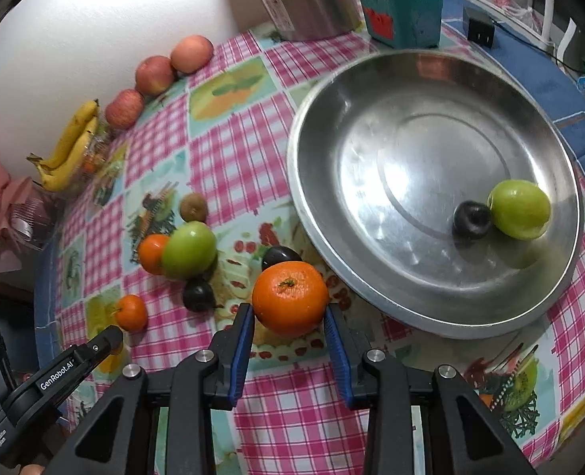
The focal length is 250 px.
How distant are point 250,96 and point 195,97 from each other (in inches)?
4.03

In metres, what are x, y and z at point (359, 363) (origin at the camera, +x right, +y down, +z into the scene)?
(0.022, 0.041, 0.071)

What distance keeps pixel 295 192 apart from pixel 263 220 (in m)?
0.049

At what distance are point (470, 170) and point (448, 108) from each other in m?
0.066

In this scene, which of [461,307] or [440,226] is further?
[440,226]

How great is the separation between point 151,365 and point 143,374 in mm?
177

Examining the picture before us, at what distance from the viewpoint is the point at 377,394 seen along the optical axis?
0.193 feet

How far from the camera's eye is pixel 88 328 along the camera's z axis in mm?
239

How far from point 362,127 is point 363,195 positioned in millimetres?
64

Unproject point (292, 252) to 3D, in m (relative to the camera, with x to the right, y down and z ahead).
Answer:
(0.000, 0.010, 0.158)

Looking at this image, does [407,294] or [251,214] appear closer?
[407,294]

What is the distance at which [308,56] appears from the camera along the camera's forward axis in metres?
0.236

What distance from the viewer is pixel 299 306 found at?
0.105 m

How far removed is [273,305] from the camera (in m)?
0.106

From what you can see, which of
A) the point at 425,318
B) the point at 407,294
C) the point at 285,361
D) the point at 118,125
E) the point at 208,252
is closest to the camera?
the point at 425,318

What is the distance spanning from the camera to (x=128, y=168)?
0.289 metres

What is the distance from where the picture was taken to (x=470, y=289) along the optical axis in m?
0.124

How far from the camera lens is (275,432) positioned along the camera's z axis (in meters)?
0.133

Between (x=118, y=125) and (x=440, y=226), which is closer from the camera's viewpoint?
(x=440, y=226)

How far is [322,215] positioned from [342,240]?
2.0cm

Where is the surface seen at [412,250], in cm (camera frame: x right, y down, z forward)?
(7.9, 0.8, 14.7)

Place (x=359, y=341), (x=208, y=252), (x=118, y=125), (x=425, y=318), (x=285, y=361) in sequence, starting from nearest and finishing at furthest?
(x=359, y=341) < (x=425, y=318) < (x=285, y=361) < (x=208, y=252) < (x=118, y=125)

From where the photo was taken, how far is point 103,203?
0.965 feet
